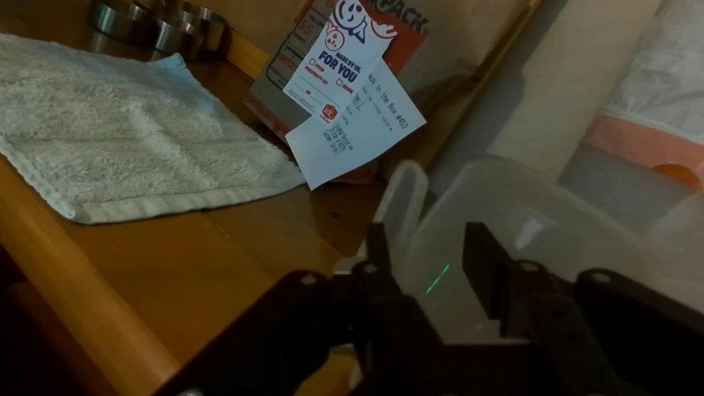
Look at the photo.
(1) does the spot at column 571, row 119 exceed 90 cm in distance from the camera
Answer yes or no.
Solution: No
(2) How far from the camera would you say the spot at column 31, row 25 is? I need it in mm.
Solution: Looks like 386 mm.
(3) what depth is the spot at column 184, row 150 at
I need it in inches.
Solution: Estimated at 12 in.
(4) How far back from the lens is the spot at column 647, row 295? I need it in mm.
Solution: Roughly 112 mm from the viewpoint.
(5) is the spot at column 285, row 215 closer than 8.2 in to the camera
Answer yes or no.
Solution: No
